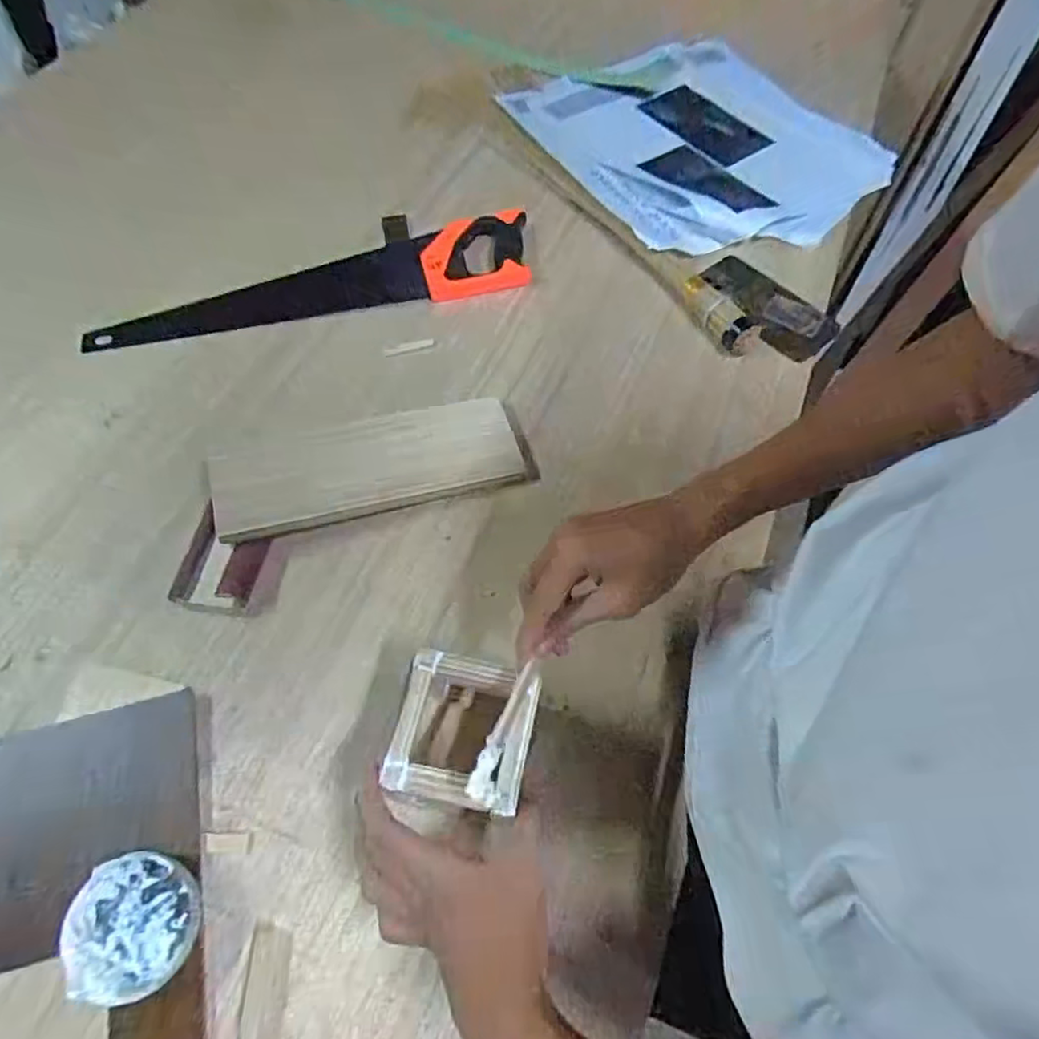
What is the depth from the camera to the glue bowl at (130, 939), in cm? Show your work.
Edge pixels: (130, 852), (130, 1005)
True size across the line of sight ~ 10.5 cm
Size in pixels = 1005 - 852 = 153 px
Focal length ~ 630 px
Distance = focal length * true size / size in pixels = 630 * 10.5 / 153 = 43.2 cm
